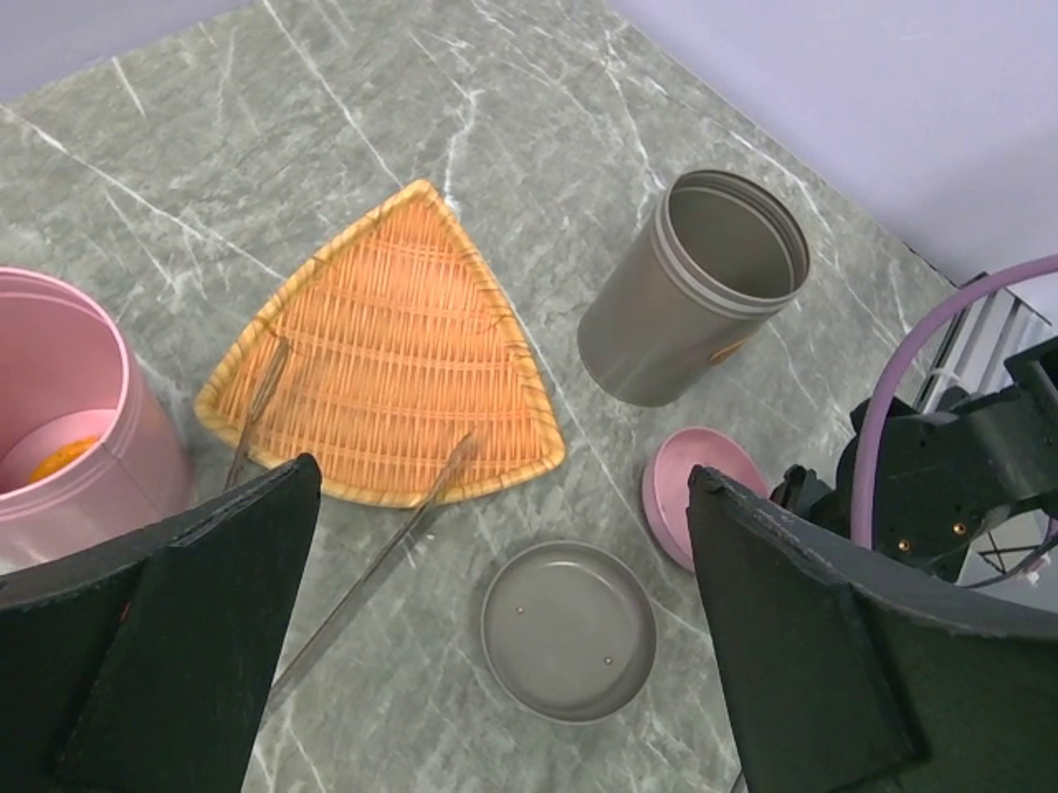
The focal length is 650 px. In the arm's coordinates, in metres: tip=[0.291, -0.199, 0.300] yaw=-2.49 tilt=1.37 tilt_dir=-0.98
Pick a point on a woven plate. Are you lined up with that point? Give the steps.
Woven plate: pixel (409, 351)
Spot straight below the gripper: (392, 638)
Offset right in the image ≈ -0.010 m, ignoring height (the point only appears right of the landing spot because of the viewpoint)
Offset up in the image ≈ 0.196 m
Image right, in the arm's axes = (cos(yaw), sin(yaw)) = (cos(-2.49), sin(-2.49)) = (-0.795, -0.606)
Image up, in the arm's axes = (-sin(yaw), cos(yaw)) = (0.606, -0.795)
Move = offset right * image right + offset up * image up = -0.010 * (-0.795, -0.606) + 0.196 * (0.606, -0.795) = (0.127, -0.150) m
Goal = tip + move = (0.291, -0.199) + (0.127, -0.150) = (0.418, -0.349) m
Distance to move = sqrt(0.127^2 + (-0.150)^2) = 0.197 m
Lined up (within 0.02 m)? 0.197 >= 0.02, so no
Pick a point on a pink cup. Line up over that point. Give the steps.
Pink cup: pixel (71, 379)
Spot straight below the gripper: (392, 638)
Offset right in the image ≈ -0.185 m
Offset up in the image ≈ 0.110 m
Image right, in the arm's axes = (cos(yaw), sin(yaw)) = (cos(-2.49), sin(-2.49)) = (-0.795, -0.606)
Image up, in the arm's axes = (-sin(yaw), cos(yaw)) = (0.606, -0.795)
Move = offset right * image right + offset up * image up = -0.185 * (-0.795, -0.606) + 0.110 * (0.606, -0.795) = (0.214, 0.025) m
Goal = tip + move = (0.291, -0.199) + (0.214, 0.025) = (0.505, -0.174) m
Distance to move = sqrt(0.214^2 + 0.025^2) = 0.215 m
Lined up already (within 0.02 m)? 0.215 >= 0.02, so no
